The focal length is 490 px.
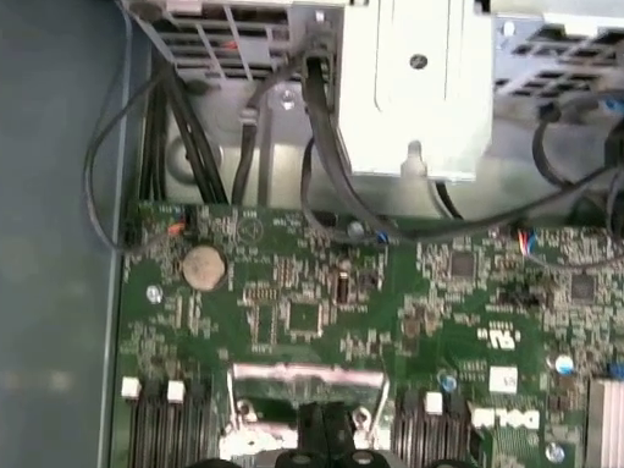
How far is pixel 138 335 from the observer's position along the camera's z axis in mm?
230

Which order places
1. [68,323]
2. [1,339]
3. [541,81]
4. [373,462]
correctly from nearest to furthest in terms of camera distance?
[373,462]
[1,339]
[68,323]
[541,81]

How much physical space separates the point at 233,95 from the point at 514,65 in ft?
0.435

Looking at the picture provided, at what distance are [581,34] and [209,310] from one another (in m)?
0.186

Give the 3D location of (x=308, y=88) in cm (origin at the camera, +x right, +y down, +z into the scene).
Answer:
(-0.1, -5.0, 16.7)

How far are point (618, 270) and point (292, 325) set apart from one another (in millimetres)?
158

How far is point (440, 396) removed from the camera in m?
0.216

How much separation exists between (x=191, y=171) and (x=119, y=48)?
0.066 metres

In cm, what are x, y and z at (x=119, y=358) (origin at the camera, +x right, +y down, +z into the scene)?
(-9.2, 6.0, 22.9)

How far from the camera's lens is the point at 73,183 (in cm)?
18.2

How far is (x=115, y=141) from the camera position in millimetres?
215

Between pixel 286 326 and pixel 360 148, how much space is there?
11.1cm

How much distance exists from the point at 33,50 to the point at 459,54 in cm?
13.5

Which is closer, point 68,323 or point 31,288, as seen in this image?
point 31,288

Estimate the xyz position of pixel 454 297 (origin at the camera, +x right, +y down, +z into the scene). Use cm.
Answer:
(6.8, 3.0, 23.4)

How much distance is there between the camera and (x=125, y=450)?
8.97 inches

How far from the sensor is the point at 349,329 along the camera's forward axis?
233 millimetres

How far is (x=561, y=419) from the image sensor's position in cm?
23.5

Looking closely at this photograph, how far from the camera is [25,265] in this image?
152 mm

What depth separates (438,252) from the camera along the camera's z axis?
0.234m

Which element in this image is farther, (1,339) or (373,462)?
(1,339)

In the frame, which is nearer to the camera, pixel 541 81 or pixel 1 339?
pixel 1 339

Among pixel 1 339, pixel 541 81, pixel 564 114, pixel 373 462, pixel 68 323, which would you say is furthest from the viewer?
pixel 564 114
